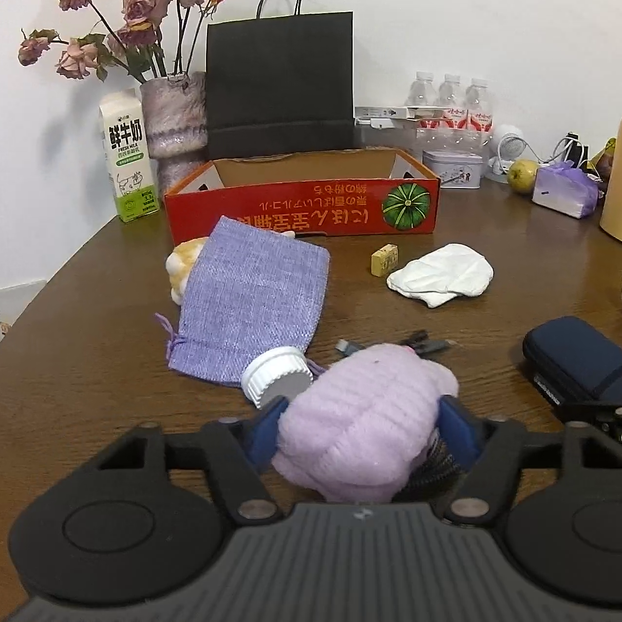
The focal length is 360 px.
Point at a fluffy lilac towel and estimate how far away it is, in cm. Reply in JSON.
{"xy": [354, 436], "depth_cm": 11.2}
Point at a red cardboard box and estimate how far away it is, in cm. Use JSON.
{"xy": [359, 192], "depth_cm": 39.2}
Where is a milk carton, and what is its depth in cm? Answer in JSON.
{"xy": [129, 170], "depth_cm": 48.2}
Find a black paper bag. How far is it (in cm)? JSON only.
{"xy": [278, 75], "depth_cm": 49.7}
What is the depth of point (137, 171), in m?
0.495
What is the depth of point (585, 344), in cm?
21.1
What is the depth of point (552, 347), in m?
0.213
